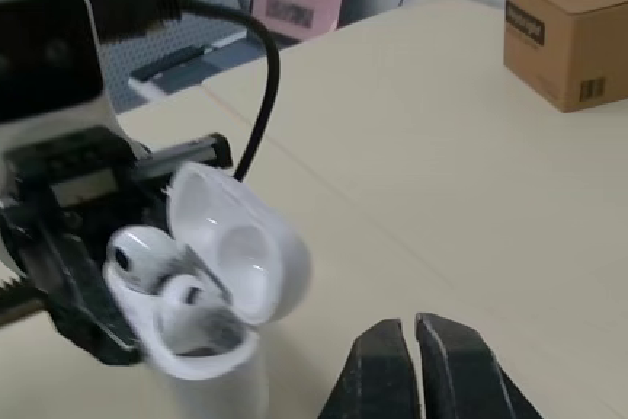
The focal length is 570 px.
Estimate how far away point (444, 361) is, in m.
0.078
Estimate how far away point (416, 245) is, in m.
0.434
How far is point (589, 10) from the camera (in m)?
0.493
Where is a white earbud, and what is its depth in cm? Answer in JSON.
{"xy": [198, 326], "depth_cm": 11.3}
